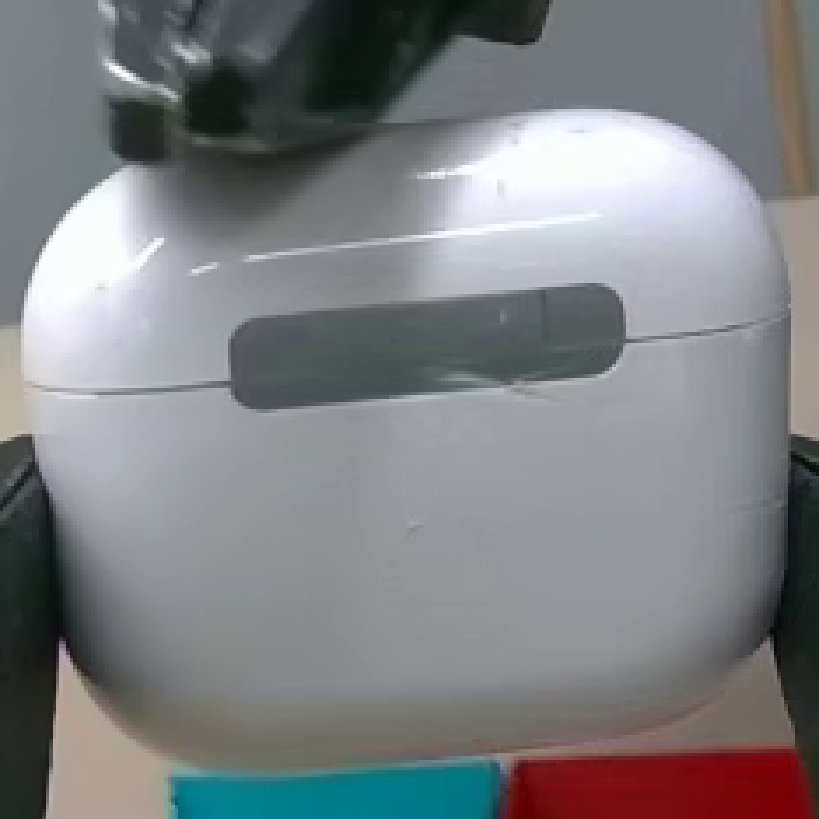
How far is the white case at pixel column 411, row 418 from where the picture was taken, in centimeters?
Roughly 8.7 centimeters from the viewpoint.

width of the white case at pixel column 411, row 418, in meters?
Somewhere near 0.048 meters.

